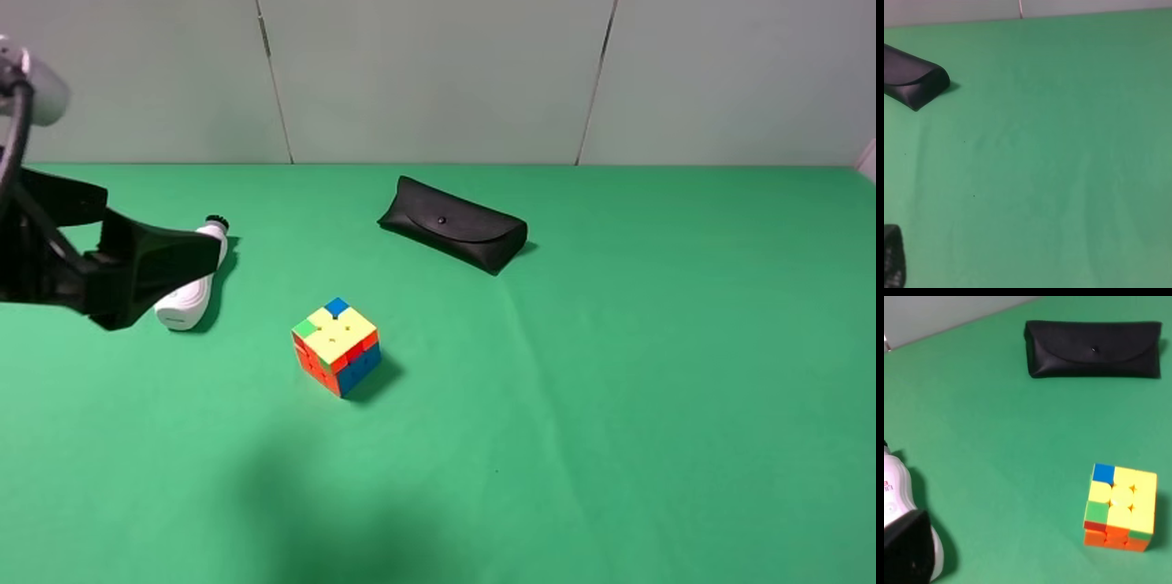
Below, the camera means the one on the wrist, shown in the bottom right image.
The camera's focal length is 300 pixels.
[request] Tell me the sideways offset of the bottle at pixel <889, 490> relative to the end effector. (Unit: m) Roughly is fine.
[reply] left: 0.16 m
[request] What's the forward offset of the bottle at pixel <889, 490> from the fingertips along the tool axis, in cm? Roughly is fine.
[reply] ~14 cm
